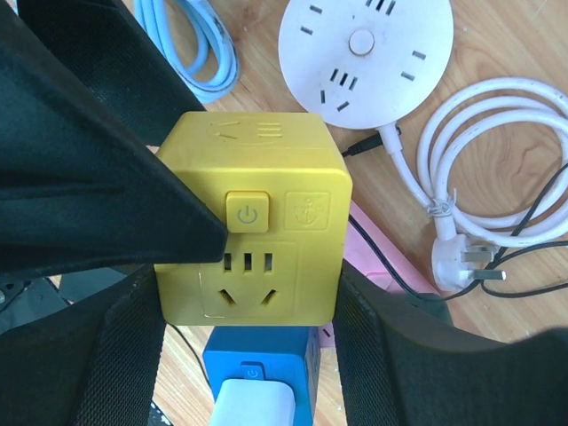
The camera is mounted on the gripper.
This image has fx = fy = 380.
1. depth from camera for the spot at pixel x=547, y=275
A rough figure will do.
approximately 26 cm
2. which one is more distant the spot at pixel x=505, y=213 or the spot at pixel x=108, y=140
the spot at pixel x=505, y=213
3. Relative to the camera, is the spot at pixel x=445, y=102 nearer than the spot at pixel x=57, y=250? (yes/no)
no
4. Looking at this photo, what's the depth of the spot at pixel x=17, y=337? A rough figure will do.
approximately 7 cm
